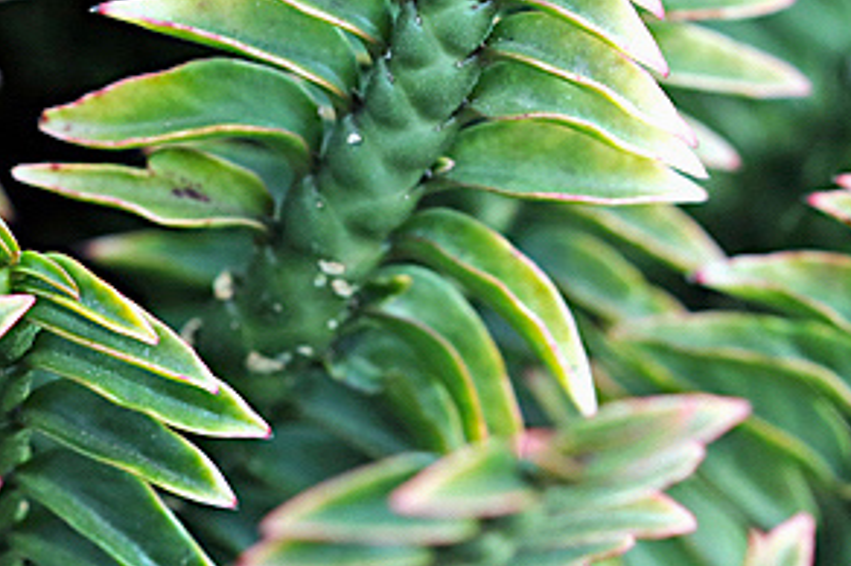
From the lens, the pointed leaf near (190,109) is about 341 millimeters away.
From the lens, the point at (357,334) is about 364 millimeters away.
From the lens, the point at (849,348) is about 388 millimeters away.
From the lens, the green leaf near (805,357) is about 394 millimeters away.
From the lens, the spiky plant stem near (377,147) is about 334 millimeters away.
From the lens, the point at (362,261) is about 345 millimeters away.
